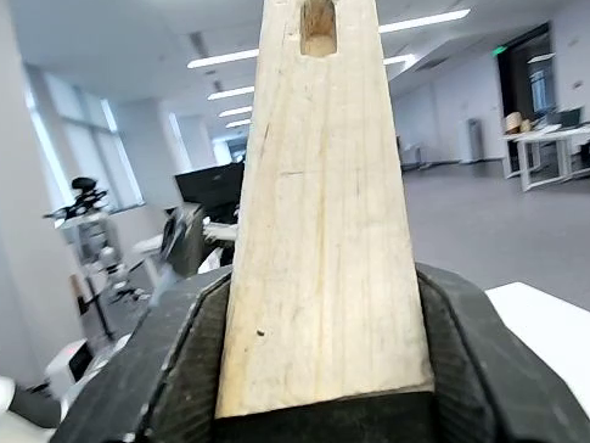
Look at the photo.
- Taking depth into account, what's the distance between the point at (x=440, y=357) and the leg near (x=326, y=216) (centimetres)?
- About 3.9cm.
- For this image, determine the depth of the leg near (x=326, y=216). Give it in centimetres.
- About 8.6cm from the camera.
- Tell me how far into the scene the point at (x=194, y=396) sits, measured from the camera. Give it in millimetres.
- I'd say 62mm.
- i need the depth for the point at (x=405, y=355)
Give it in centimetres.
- Close to 6.8cm.
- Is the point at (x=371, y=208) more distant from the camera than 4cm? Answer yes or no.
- Yes
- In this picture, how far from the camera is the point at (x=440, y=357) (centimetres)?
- The point at (x=440, y=357) sits about 6.3cm away.
